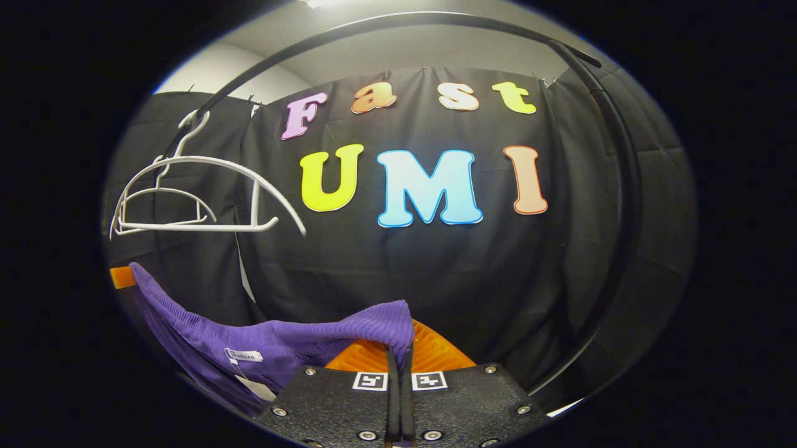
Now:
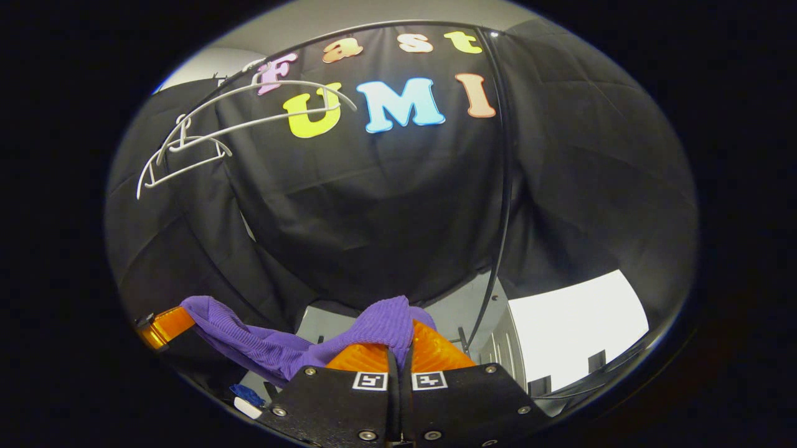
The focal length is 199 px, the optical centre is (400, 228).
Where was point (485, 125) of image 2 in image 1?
[533, 224]
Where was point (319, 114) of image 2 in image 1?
[333, 185]
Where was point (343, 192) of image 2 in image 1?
[341, 288]
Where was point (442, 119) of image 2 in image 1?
[478, 217]
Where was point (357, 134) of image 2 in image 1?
[369, 223]
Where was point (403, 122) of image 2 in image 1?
[427, 217]
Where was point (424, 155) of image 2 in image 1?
[448, 262]
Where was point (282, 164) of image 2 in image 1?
[286, 235]
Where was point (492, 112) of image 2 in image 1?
[543, 206]
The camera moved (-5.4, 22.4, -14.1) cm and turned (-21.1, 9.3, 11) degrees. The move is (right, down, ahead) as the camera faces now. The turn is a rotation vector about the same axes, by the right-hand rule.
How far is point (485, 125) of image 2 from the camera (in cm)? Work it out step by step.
In image 1: (533, 224)
Lens distortion: too large to triangulate
Depth by eye: about 77.4 cm
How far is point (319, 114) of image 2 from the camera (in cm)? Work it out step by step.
In image 1: (333, 185)
Lens distortion: too large to triangulate
Depth by eye: about 73.0 cm
